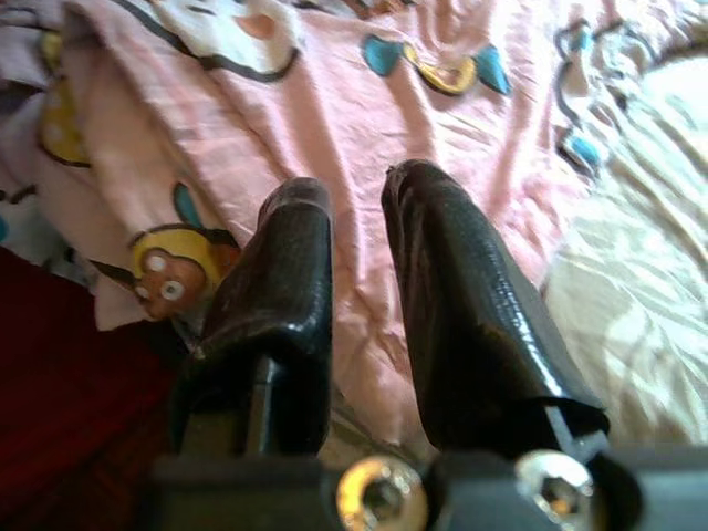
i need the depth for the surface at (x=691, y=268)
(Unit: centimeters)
34.2 centimetres
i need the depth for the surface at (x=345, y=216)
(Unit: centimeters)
30.0 centimetres
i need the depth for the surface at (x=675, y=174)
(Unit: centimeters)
40.8 centimetres
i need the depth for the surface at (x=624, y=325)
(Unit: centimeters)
31.0 centimetres
